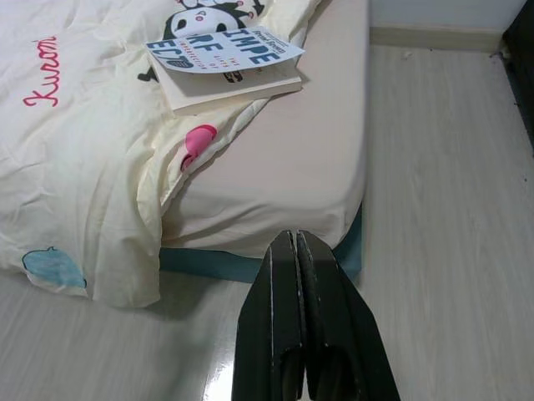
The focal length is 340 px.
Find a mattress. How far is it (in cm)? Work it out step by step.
Pixel: (292, 171)
Opposite edges: (256, 117), (362, 196)
Size in pixels = √((362 - 256)² + (196 - 117)²) = 132 px
Physical size ≈ 18.9 cm
Distance from the camera = focal length · physical size / size in pixels = 340 · 18.9 / 132 = 48.7 cm
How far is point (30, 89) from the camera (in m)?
0.445
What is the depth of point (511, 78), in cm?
101.7
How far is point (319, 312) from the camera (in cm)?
7.2
